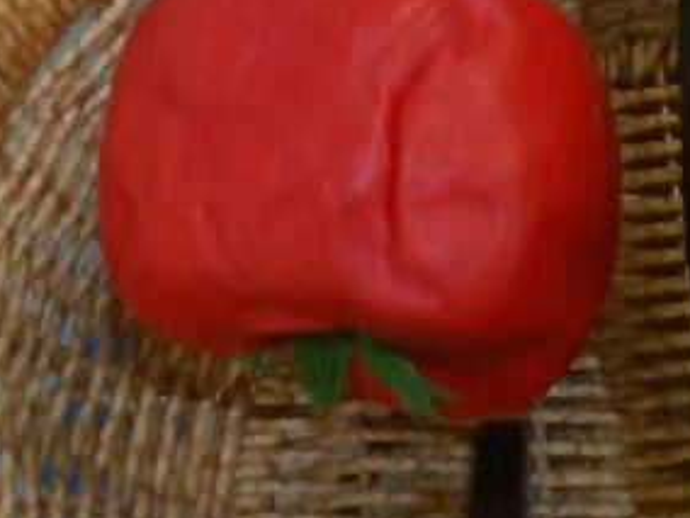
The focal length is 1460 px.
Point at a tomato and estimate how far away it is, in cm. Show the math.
Pixel: (363, 147)
Edge pixels: (110, 104), (618, 217)
Size in the image = √((618 − 110)² + (217 − 104)²) = 520 px
Physical size ≈ 7.4 cm
Distance from the camera = focal length × physical size ÷ size in the image = 1460 × 7.4 ÷ 520 = 20.8 cm
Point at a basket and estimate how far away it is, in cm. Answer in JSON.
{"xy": [6, 490], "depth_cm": 22.5}
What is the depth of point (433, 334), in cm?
19.7
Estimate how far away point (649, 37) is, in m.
0.26
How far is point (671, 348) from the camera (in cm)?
24.8
